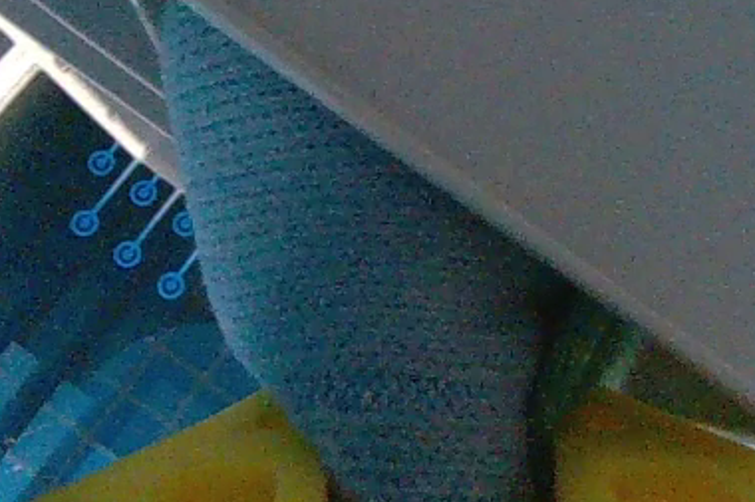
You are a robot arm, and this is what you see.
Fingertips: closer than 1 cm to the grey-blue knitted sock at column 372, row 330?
no

